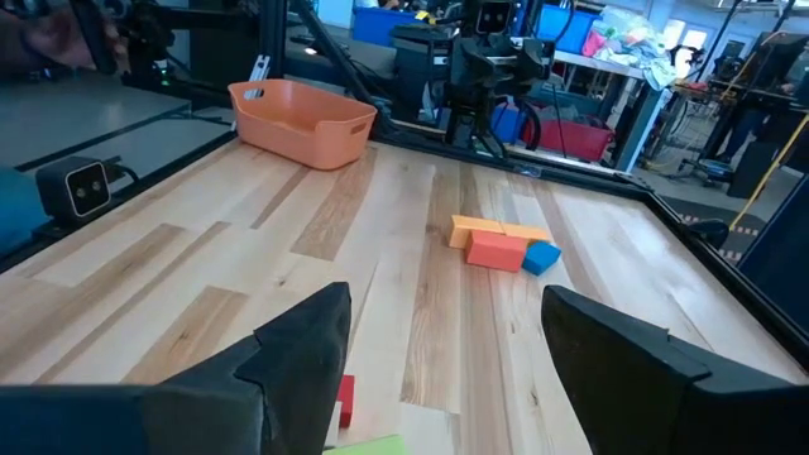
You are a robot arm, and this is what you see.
1. If an object at the centre and the blue block seen at (544, 253) were listed from left to right, would the blue block seen at (544, 253) be listed after or before the centre object?
after
2. If a perception system reported the red block seen at (496, 250)'s side relative to the gripper in the camera view without error, which side would it report, right or left?
right
